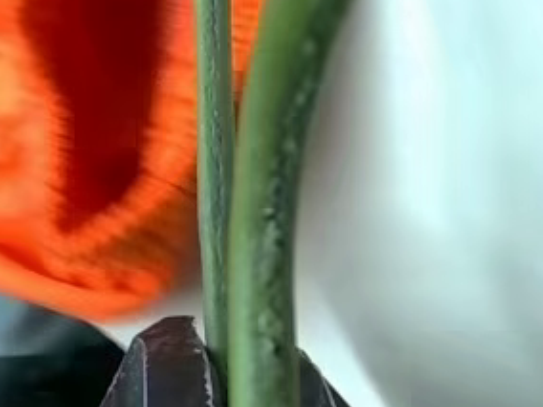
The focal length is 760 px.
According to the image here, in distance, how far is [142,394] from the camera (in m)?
0.07

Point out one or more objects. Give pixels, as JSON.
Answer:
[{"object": "green-grey strand", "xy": [272, 339]}]

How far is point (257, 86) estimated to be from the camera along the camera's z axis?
0.07 m

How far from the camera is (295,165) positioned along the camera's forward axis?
6.4cm

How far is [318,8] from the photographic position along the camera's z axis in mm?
67
